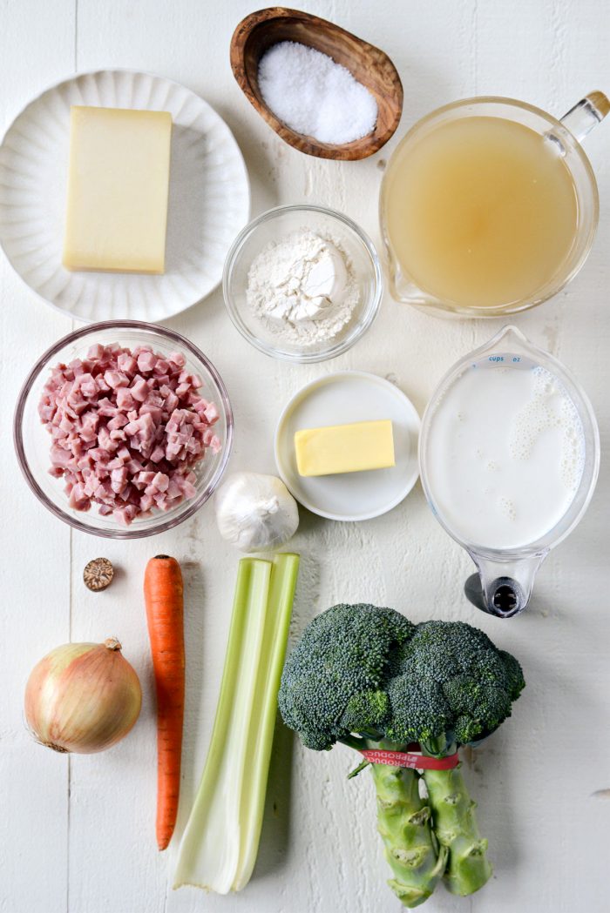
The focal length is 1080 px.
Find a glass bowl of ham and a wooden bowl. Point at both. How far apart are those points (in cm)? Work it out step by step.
Glass bowl of ham: pixel (124, 428), depth: about 61.2 cm
Wooden bowl: pixel (335, 49), depth: about 67.1 cm
Difference across the image: about 26.7 cm
Depth difference = 67.1 - 61.2 = 5.9 cm
Straight-line distance = sqrt(difference across the image^2 + depth difference^2) = sqrt(26.7^2 + 5.9^2) = 27.3 cm
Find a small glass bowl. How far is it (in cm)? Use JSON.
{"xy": [42, 439], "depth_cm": 67.2}
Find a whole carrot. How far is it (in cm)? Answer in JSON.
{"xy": [166, 684], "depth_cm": 68.4}
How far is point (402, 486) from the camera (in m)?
0.688
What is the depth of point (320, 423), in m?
0.692
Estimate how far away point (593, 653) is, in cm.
69.9
